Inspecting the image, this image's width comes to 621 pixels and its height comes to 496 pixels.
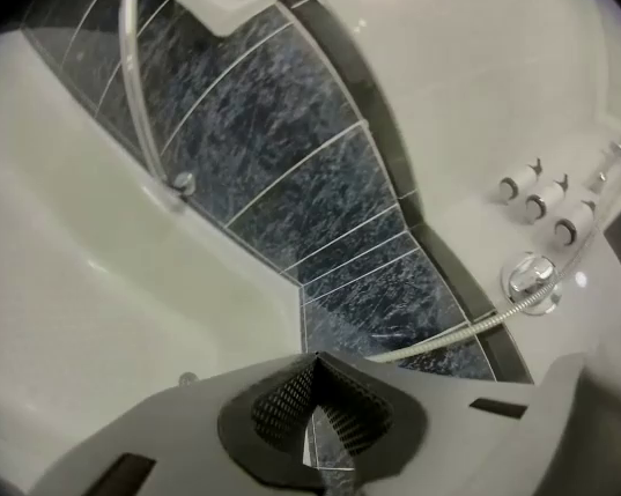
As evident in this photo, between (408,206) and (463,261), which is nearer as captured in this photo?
(463,261)

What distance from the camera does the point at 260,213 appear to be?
42.4cm

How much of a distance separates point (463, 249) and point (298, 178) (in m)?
0.429

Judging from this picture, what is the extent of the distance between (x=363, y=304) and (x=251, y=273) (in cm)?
32.7

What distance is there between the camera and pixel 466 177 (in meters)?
0.372

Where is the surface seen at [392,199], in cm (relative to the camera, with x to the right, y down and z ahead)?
(21.2, -13.0, 42.3)

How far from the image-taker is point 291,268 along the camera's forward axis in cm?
56.1

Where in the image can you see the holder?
(530, 280)

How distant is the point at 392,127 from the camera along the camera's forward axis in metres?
0.305

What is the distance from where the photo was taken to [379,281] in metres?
0.445

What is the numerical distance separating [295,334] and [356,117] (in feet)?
1.885

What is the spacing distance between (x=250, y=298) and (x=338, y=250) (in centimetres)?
29.2

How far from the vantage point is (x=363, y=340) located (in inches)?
14.59

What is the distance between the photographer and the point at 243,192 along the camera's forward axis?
1.260 feet

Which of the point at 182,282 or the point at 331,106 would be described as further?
the point at 182,282

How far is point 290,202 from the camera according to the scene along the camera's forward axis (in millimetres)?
413

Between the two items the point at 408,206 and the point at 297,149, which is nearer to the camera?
the point at 297,149

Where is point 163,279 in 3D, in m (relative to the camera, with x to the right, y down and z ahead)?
(-0.308, 0.059, 0.301)
